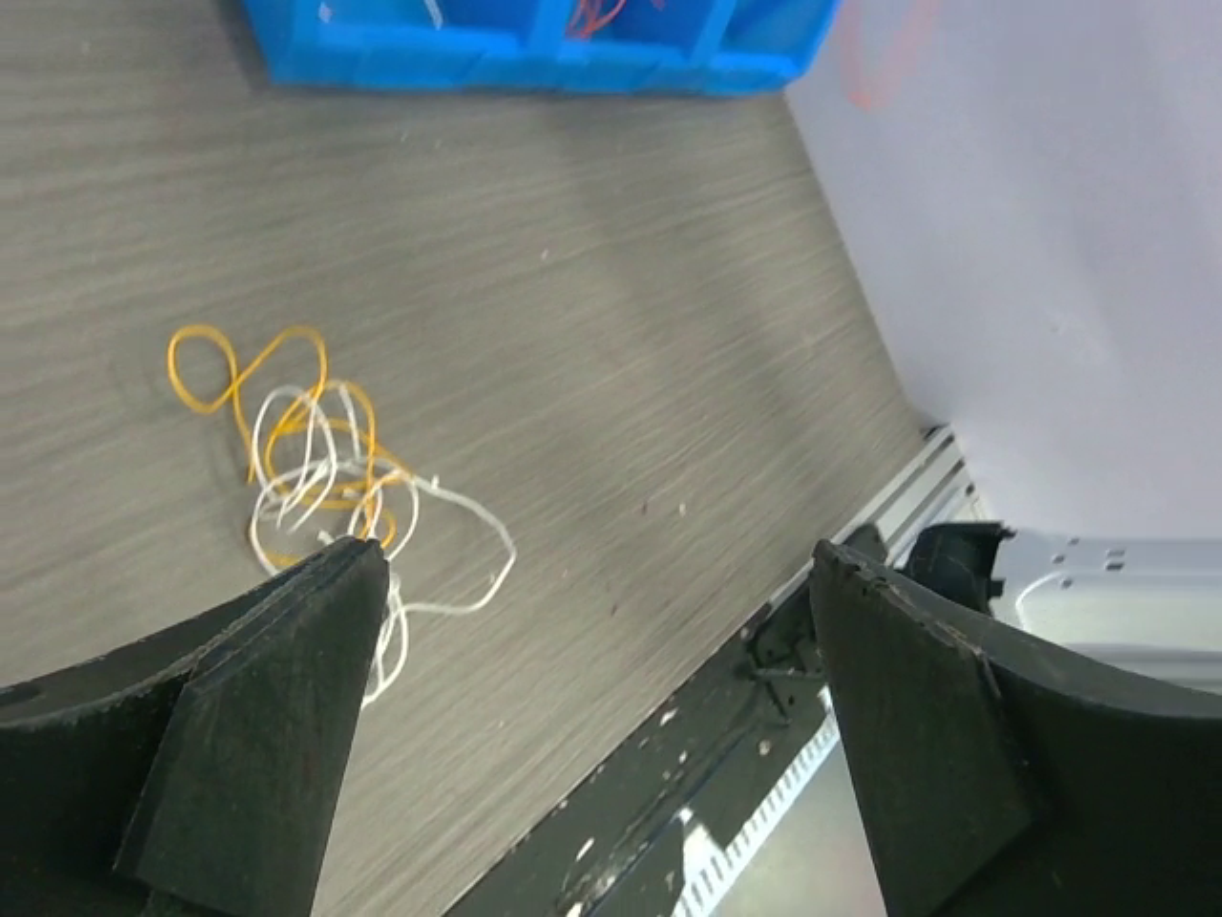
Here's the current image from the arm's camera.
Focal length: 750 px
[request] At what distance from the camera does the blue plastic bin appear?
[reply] 50.9 centimetres
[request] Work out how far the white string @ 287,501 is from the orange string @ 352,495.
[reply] 3.2 centimetres
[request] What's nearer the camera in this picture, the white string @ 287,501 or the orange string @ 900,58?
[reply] The white string
